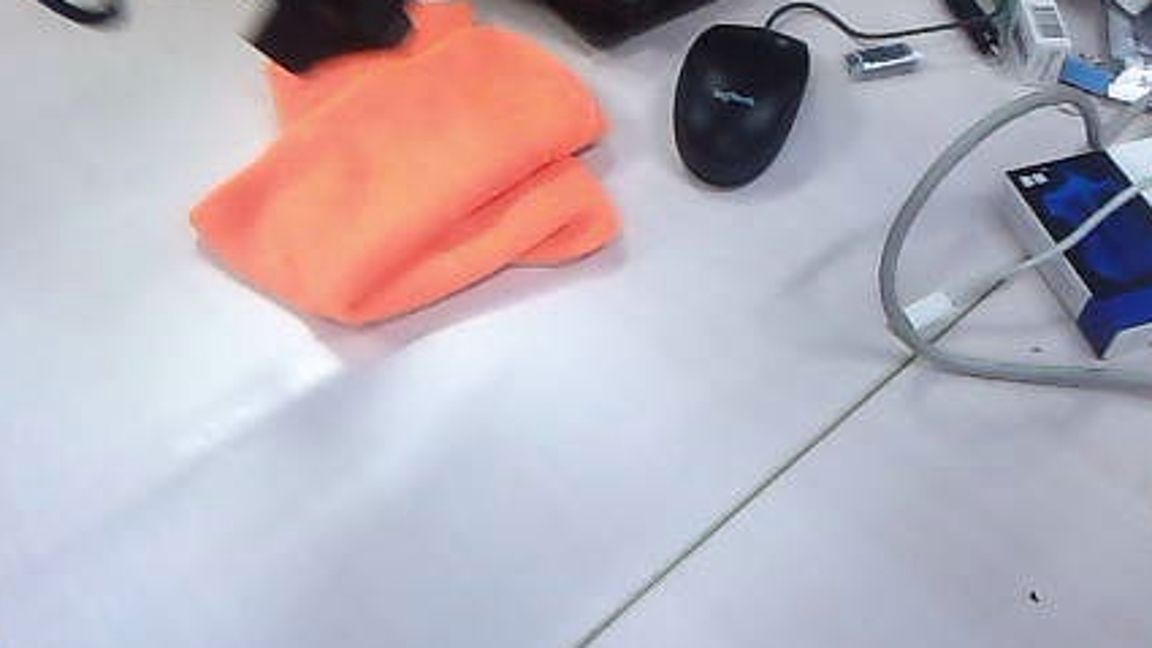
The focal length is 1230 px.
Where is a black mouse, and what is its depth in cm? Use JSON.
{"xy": [746, 71], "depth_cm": 60.0}
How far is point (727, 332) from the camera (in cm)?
53.9
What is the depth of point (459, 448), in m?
0.495
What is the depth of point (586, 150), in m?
0.605
